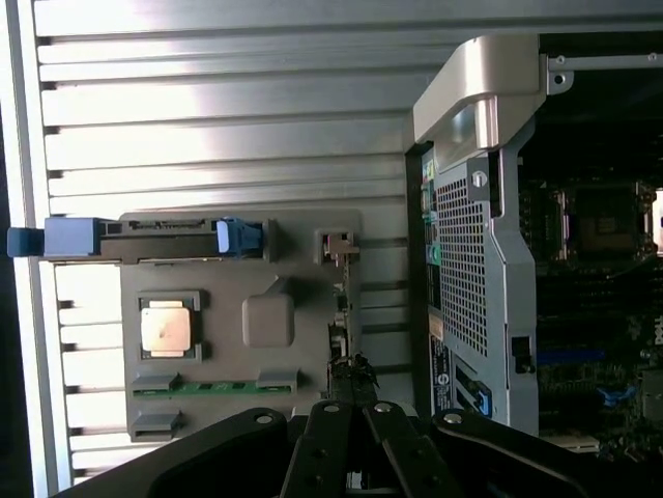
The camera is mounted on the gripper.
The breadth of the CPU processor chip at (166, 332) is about 4.2 cm.
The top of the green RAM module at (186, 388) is 3.3 cm above the tabletop.
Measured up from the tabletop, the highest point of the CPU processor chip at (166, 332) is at 2.4 cm.
